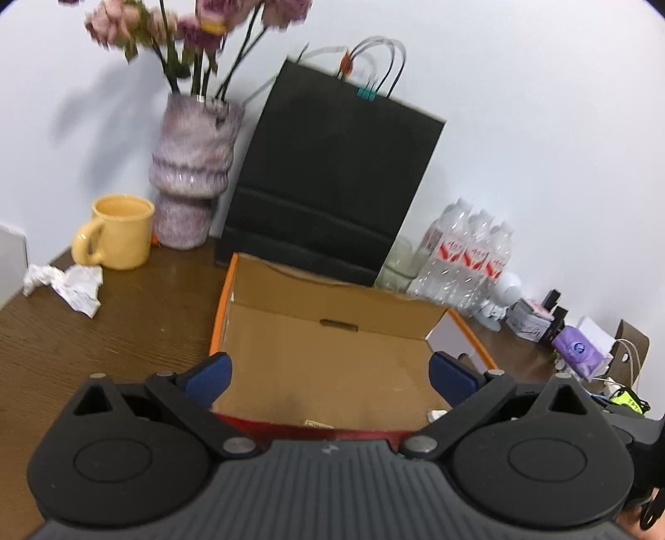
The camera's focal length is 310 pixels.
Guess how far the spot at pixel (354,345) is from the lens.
It's about 411 mm away.
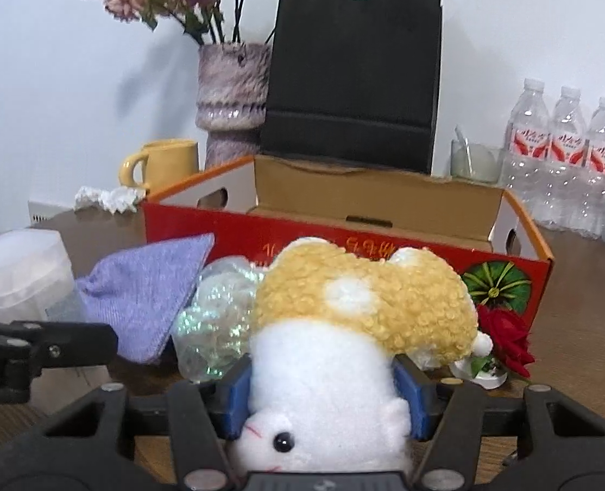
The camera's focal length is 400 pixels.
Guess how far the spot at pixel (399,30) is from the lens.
It's about 486 mm away.
